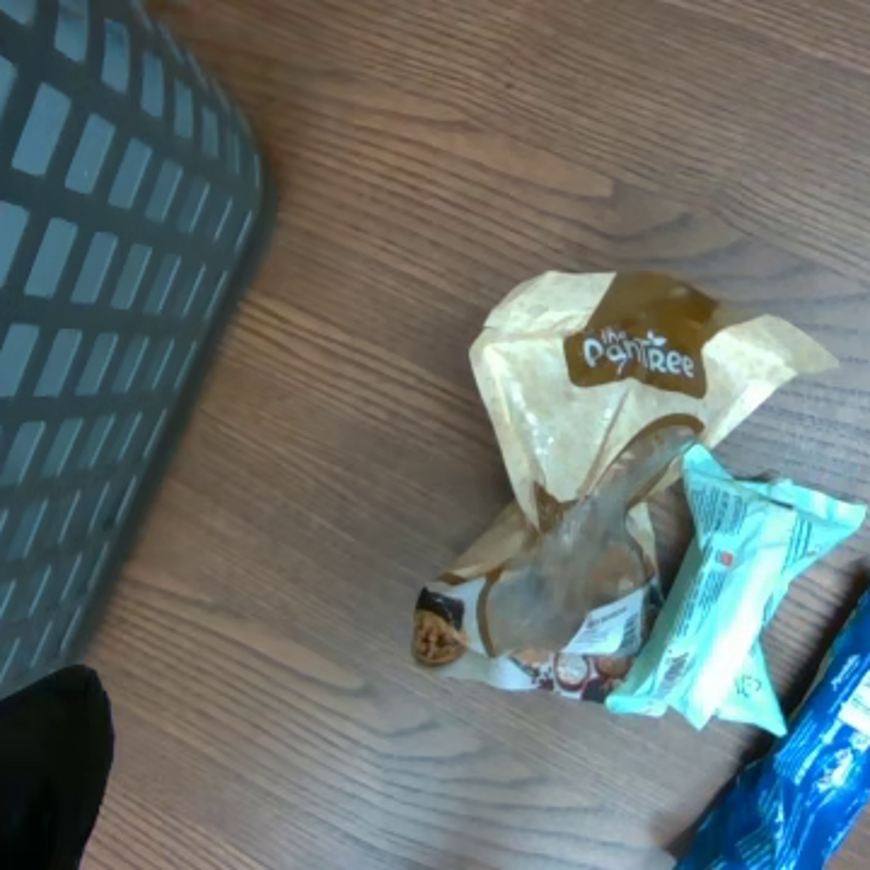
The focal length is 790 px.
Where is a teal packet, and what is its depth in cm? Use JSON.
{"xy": [769, 523], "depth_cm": 33.4}
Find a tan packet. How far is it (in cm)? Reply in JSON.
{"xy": [624, 370], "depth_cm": 31.2}
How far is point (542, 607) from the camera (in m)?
0.32
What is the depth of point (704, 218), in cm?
37.6
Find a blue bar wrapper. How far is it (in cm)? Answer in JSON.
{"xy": [781, 820], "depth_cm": 33.9}
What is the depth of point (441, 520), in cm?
40.2
